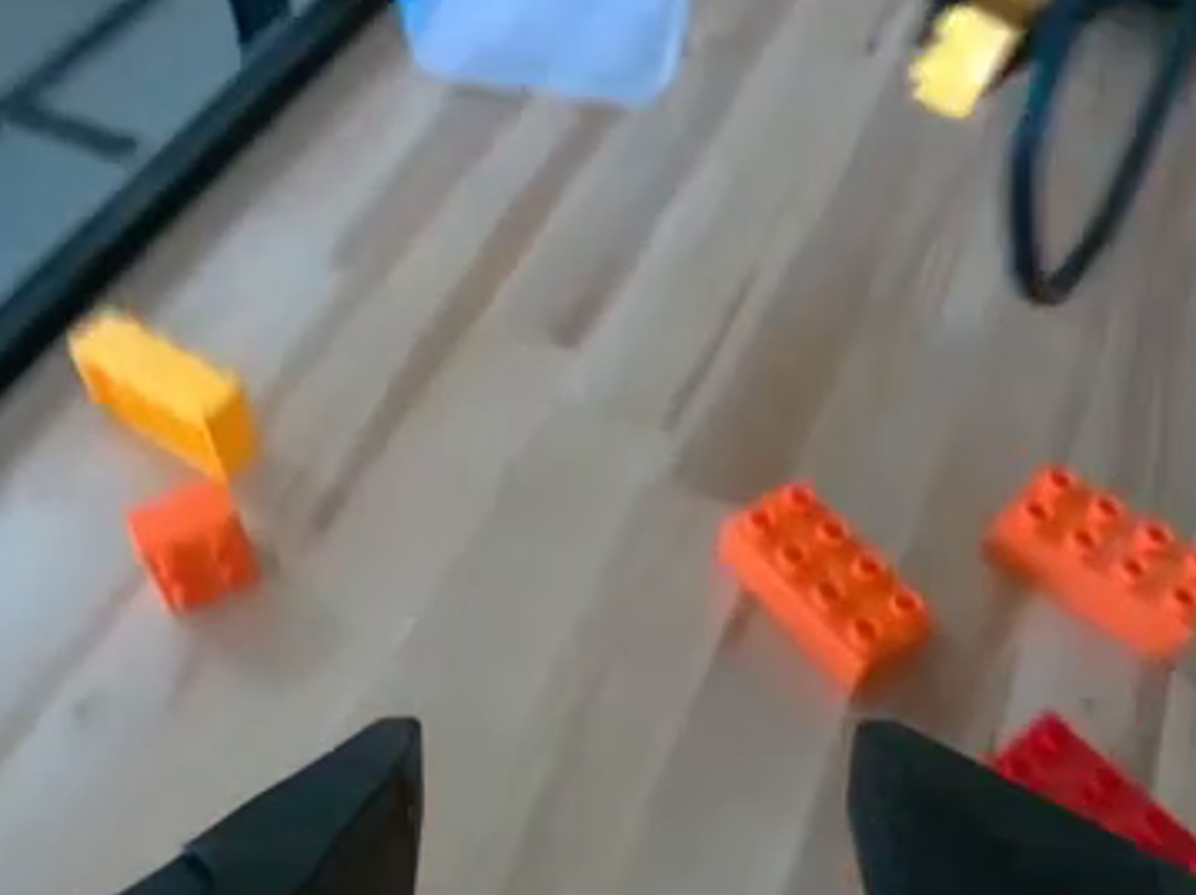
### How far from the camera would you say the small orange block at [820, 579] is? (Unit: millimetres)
about 330 mm

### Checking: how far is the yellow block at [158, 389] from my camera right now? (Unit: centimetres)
about 36 cm

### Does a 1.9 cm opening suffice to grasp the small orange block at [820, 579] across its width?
no

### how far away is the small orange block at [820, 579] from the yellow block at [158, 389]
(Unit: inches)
about 9 in

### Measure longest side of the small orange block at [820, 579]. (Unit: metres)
about 0.06 m

